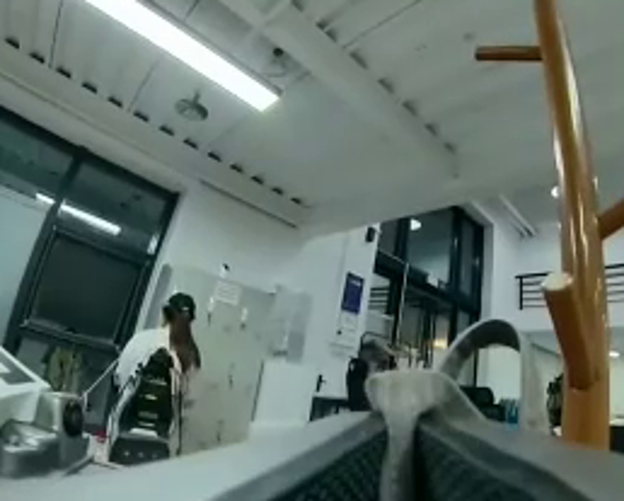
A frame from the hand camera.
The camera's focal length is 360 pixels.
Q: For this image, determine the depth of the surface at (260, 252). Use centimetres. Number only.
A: 341
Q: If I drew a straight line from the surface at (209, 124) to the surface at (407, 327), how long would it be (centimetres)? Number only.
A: 326
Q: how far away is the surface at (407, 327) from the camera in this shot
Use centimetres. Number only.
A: 443
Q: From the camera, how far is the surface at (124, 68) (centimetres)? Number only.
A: 225
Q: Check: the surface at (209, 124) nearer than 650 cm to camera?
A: yes
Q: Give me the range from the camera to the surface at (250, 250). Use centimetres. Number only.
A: 336
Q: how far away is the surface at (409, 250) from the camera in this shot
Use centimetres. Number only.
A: 456
